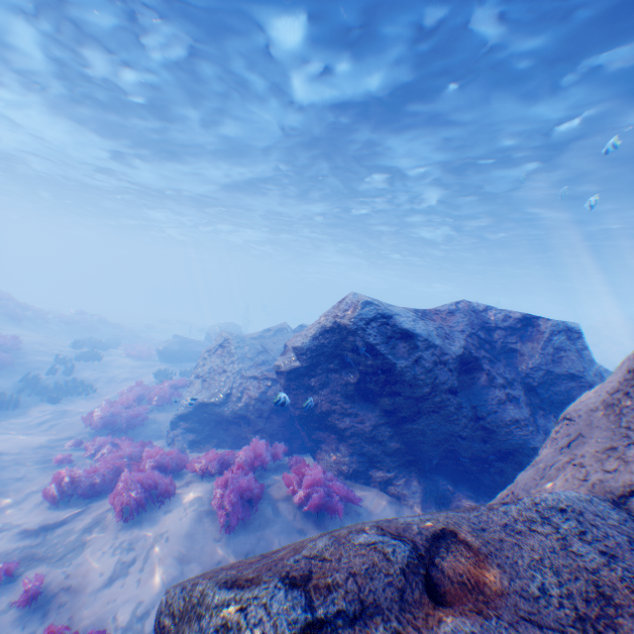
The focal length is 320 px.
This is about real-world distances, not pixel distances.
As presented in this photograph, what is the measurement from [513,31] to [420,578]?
11.7m

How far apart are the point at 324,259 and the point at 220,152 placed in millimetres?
30261

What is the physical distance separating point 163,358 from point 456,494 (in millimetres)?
20588

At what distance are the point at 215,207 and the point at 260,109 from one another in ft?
56.2

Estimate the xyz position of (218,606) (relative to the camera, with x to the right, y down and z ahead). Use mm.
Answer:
(-743, 2183, 2389)

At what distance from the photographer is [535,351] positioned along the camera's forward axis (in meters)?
6.32

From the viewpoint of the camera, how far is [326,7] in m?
8.27

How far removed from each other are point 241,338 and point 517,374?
881 cm

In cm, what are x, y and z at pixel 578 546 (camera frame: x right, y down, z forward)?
(211, 186, 257)

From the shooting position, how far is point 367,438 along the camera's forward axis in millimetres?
6832

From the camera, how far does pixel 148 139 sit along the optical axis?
17359 mm

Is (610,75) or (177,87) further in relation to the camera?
(177,87)

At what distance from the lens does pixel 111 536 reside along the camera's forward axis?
5605 millimetres

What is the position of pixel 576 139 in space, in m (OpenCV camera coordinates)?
(9.69, -6.65, 11.86)

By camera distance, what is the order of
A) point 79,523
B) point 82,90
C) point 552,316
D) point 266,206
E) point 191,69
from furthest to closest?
point 552,316, point 266,206, point 82,90, point 191,69, point 79,523

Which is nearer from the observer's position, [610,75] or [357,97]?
[610,75]

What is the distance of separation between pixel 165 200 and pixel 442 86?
26088mm

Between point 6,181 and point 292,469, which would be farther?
point 6,181

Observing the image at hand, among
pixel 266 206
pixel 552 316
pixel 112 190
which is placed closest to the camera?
pixel 266 206

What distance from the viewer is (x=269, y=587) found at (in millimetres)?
2377

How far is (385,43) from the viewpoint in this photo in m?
9.05

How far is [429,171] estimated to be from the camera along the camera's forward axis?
16062 mm

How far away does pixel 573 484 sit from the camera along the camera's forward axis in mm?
3334
